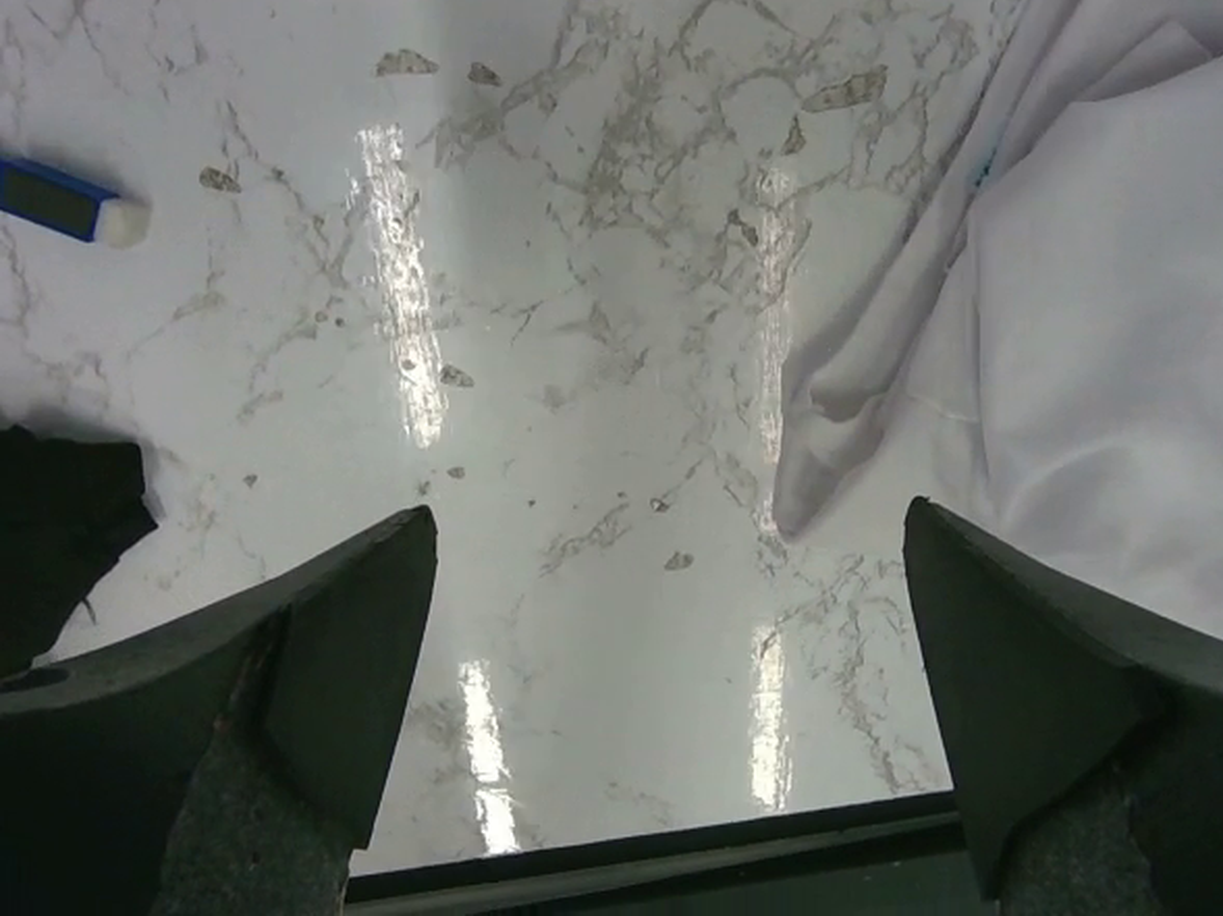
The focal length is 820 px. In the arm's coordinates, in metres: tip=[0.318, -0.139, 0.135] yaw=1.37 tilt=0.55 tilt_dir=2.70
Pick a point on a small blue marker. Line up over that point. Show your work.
Small blue marker: at (38, 194)
Going straight down, the gripper lands at: (618, 352)
Gap right in the picture ≈ -0.151 m
Gap up in the picture ≈ 0.054 m
Picture right, in the arm's axes = (cos(yaw), sin(yaw)) = (cos(1.37), sin(1.37)) = (0.199, 0.980)
Picture up, in the arm's axes = (-sin(yaw), cos(yaw)) = (-0.980, 0.199)
Move = gap right × picture right + gap up × picture up = -0.151 × (0.199, 0.980) + 0.054 × (-0.980, 0.199) = (-0.083, -0.137) m
Target = tip + move = (0.318, -0.139) + (-0.083, -0.137) = (0.235, -0.276) m
Length of the move = √((-0.083)² + (-0.137)²) = 0.160 m
Lined up before the move (within 0.02 m)? 0.160 ≥ 0.02, so no
